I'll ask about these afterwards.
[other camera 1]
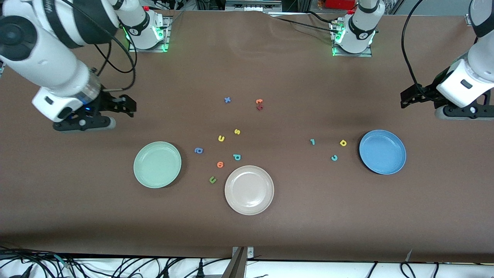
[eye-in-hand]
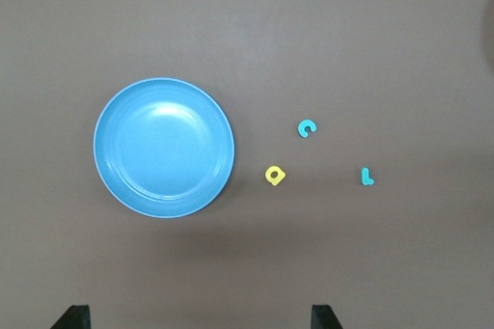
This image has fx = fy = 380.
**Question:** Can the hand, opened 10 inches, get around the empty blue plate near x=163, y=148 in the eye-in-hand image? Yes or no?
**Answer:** yes

